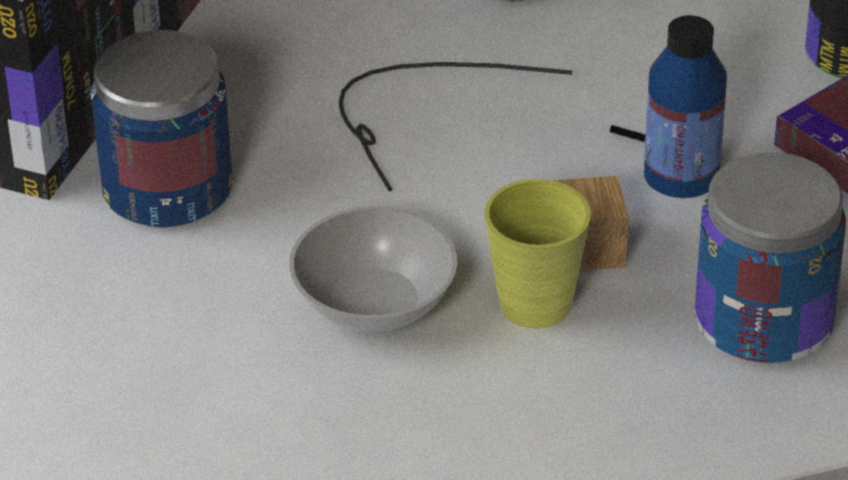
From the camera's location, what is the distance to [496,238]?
1.716 metres

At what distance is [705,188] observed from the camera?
1.857 m

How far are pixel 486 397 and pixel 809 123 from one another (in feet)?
1.066

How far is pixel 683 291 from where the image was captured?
1.787 metres

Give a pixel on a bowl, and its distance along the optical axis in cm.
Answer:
(373, 267), 180.1 cm

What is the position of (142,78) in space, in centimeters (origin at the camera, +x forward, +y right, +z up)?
(178.9, -18.3, 10.5)

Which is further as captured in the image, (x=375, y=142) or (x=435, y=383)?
(x=375, y=142)

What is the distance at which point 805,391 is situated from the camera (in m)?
1.716

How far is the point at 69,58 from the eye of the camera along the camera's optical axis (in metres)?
1.839

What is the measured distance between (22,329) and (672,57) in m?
0.456

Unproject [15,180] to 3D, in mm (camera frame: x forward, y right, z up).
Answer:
(1862, -276, 40)

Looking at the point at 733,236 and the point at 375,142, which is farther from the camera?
the point at 375,142

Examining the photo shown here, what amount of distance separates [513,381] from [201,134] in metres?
0.264

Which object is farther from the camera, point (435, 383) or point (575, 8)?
point (575, 8)

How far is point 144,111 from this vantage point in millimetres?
1773

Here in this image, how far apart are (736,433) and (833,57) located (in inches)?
14.36

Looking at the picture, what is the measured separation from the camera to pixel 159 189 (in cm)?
181.1

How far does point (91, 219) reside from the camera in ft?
6.062
